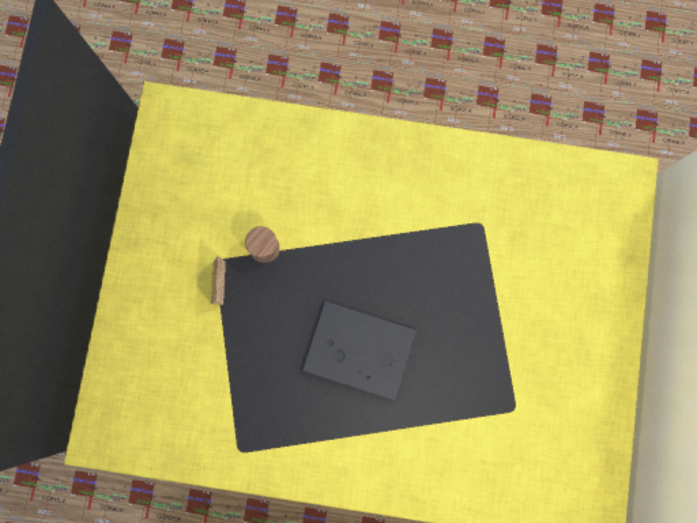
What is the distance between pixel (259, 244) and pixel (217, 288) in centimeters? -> 9.6 cm.
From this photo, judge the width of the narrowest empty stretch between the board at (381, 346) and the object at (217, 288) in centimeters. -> 16.1 cm.
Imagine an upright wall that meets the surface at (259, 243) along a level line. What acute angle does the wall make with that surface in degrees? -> 90 deg.
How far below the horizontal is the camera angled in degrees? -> 81 deg.
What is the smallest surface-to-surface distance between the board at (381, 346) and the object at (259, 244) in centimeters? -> 11.1 cm.
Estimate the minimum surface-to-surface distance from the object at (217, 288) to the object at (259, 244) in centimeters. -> 4.5 cm.
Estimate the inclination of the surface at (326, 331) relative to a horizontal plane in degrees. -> 0 deg.
